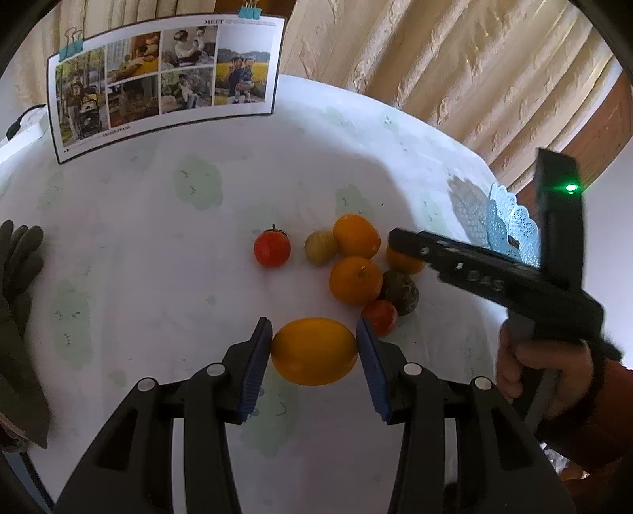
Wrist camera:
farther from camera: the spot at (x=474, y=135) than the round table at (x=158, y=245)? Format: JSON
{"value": true}

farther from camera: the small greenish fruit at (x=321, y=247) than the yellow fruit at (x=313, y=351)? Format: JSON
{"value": true}

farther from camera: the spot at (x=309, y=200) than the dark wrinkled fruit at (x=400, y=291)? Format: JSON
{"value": true}

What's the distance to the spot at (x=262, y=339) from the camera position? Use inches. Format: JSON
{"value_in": 3.8}

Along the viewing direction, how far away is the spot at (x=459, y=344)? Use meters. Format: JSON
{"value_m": 0.203}

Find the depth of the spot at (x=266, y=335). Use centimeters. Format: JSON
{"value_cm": 10.4}

